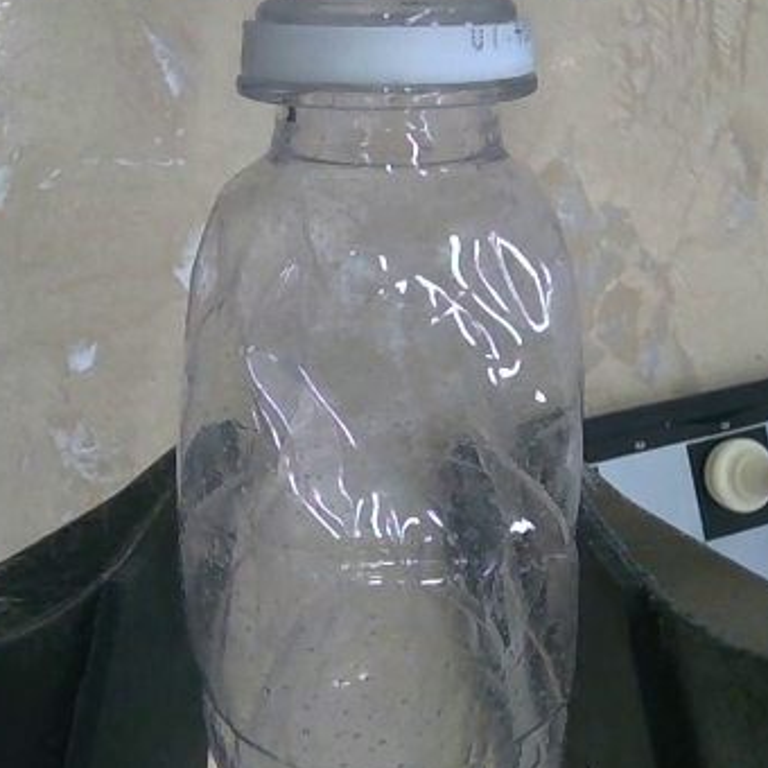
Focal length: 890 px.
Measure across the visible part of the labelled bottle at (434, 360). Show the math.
Physical size: about 4.2 cm
Edge pixels: (188, 360), (579, 360)
Apparent size = 579 - 188 = 391 px
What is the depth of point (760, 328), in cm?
35.2
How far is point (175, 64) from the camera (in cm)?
29.7
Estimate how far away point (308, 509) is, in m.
0.087
